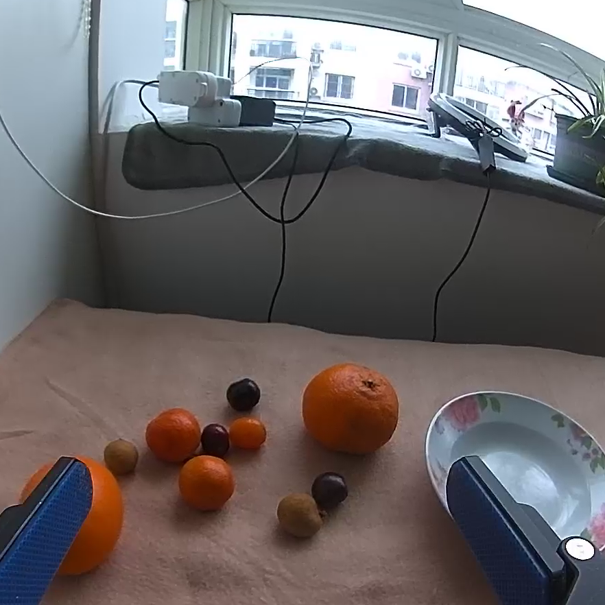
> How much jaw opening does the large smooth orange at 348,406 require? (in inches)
3 in.
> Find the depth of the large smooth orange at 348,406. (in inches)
12 in.
